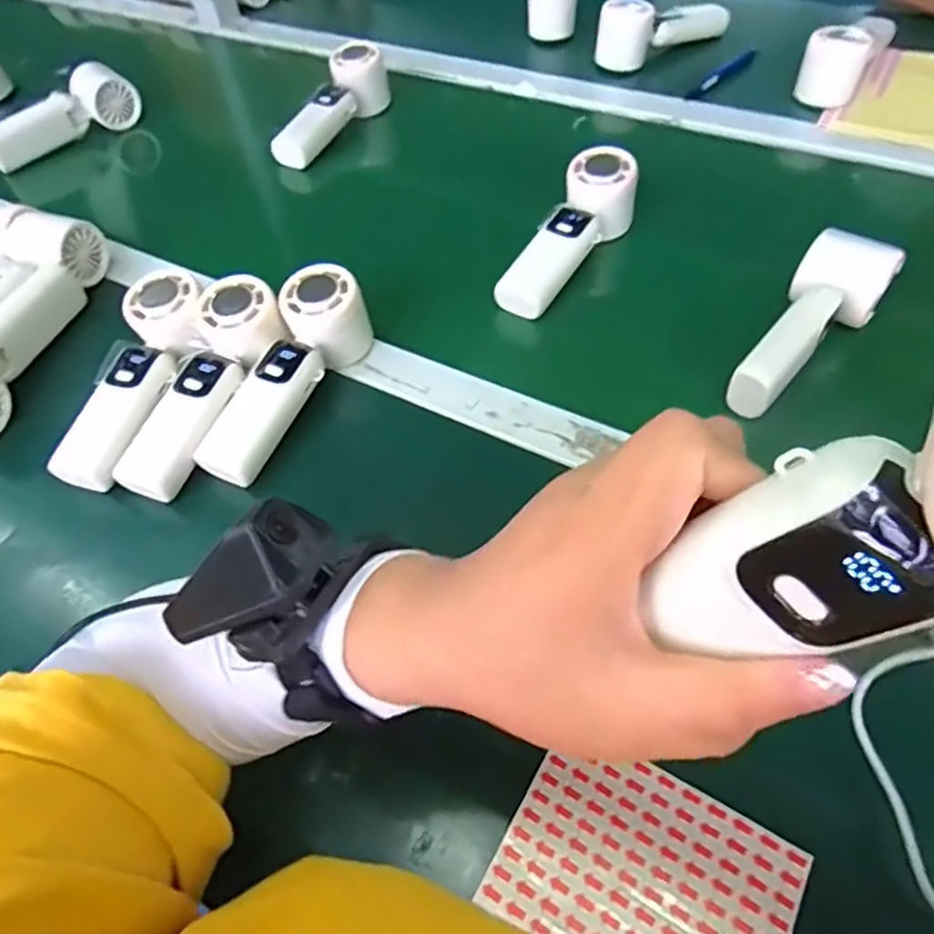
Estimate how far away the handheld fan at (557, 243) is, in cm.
53.2
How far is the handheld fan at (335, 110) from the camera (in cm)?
69.9
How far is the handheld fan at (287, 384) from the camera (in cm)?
47.1
